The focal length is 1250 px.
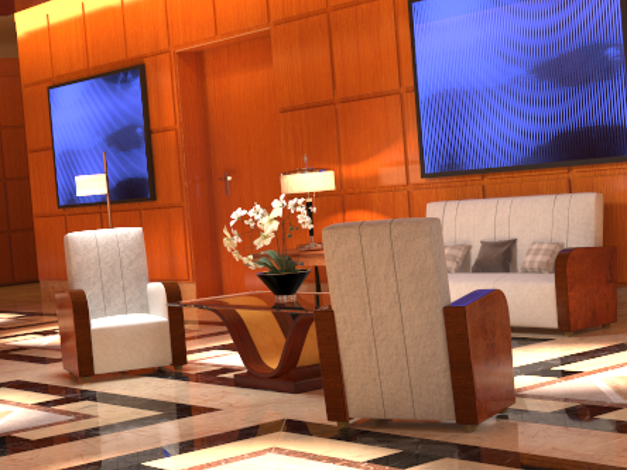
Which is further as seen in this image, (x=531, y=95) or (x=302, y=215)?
(x=531, y=95)

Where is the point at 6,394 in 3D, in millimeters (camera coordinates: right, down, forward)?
(-1920, 1000, 7681)

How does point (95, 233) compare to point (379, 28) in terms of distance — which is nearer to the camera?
point (95, 233)

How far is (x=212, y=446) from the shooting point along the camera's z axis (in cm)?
565

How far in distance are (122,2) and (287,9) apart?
2739mm

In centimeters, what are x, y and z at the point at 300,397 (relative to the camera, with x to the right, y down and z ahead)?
(-8, 89, 684)

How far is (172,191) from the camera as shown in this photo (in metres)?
13.0

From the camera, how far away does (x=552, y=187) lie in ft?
30.9

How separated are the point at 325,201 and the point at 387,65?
1.41 m

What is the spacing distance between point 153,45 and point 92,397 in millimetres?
6427

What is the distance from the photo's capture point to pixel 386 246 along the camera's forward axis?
220 inches

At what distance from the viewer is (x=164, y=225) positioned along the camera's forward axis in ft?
43.2

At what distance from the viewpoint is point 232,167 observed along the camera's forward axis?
1281 cm

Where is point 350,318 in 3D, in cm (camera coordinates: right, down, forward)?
(17, 38, 573)

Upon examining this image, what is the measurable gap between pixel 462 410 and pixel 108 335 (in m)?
3.12

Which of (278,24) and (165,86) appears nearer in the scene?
(278,24)

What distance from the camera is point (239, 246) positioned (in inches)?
505

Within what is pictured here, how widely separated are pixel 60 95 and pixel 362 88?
4961mm

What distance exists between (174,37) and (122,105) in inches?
45.4

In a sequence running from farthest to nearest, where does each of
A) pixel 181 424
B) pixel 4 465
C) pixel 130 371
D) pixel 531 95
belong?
pixel 531 95 → pixel 130 371 → pixel 181 424 → pixel 4 465

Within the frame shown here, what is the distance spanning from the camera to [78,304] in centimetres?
791

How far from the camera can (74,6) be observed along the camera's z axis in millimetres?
14121

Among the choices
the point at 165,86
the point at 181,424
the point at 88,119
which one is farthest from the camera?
the point at 88,119
